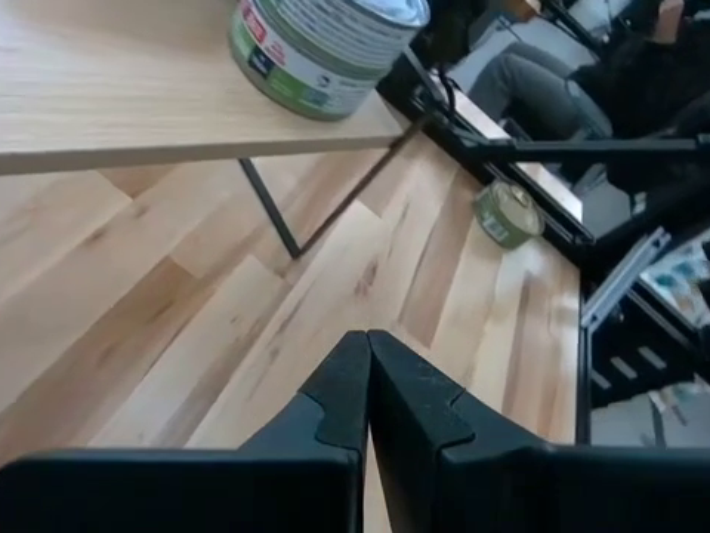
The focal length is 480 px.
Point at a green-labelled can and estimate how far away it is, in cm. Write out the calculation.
Position in the image: (509, 219)
Edge pixels: (489, 185), (524, 242)
Size in pixels = √((524 − 489)² + (242 − 185)²) = 67 px
Physical size ≈ 8.1 cm
Depth = focal length × physical size / size in pixels = 480 × 8.1 / 67 = 58.0 cm
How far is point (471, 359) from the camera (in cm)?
45.2
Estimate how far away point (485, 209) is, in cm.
58.4
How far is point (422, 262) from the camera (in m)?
0.488
